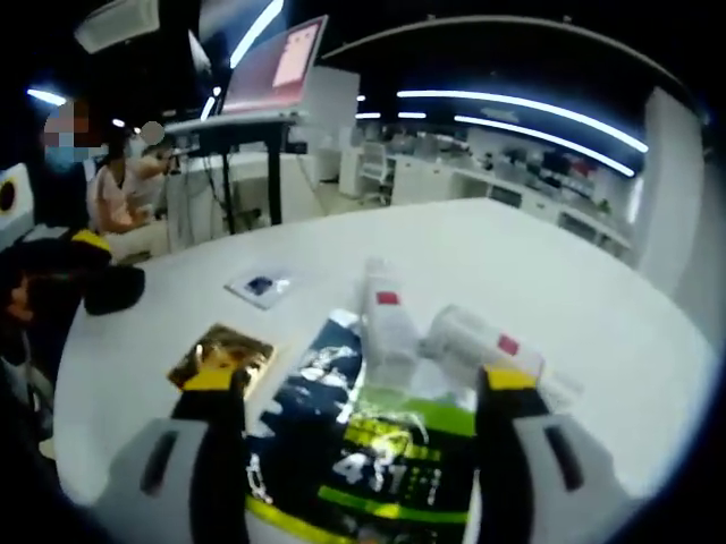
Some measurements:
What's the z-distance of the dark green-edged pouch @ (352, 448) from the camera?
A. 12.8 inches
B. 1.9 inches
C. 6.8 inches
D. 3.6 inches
D. 3.6 inches
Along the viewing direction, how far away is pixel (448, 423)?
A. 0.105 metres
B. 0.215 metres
A. 0.105 metres
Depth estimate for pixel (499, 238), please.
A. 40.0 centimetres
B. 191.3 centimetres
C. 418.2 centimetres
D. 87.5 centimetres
A. 40.0 centimetres
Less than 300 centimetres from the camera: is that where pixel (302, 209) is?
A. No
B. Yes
B. Yes
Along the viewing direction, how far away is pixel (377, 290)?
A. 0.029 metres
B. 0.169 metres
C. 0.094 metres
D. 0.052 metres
B. 0.169 metres
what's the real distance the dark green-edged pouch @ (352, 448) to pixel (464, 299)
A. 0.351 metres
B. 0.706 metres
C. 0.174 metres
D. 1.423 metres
C. 0.174 metres
